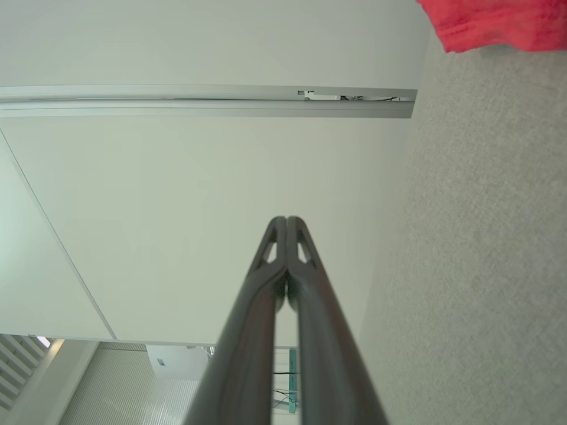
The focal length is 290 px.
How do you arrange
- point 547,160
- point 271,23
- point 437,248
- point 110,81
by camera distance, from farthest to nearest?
point 110,81 > point 271,23 > point 437,248 > point 547,160

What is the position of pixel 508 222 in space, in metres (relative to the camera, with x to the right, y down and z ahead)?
(0.138, 0.006, 0.172)

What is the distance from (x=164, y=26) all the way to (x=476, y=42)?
0.612 m

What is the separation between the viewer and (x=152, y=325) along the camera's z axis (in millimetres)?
1166

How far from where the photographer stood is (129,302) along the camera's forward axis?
3.589ft

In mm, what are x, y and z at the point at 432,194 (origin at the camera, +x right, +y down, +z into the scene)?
(143, -17, 274)

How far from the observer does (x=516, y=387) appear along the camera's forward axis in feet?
0.534

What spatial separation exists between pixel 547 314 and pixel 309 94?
58.7 centimetres

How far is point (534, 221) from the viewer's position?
15.3 cm

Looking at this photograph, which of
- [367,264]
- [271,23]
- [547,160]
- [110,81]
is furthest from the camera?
[367,264]

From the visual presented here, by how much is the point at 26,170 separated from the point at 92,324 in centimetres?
71.1

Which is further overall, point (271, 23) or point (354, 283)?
point (354, 283)

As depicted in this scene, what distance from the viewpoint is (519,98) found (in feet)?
0.537

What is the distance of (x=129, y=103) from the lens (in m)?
0.676

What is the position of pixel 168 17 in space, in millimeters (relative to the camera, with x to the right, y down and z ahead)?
(-228, -389, 571)

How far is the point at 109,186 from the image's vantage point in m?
0.811

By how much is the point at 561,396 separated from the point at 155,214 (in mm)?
885

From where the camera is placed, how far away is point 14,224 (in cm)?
92.4

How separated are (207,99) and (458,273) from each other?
0.616 m

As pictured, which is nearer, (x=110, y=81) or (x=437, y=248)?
(x=437, y=248)

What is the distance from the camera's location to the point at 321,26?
55.6cm

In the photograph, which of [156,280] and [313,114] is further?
[156,280]

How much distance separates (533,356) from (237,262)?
83.9 centimetres
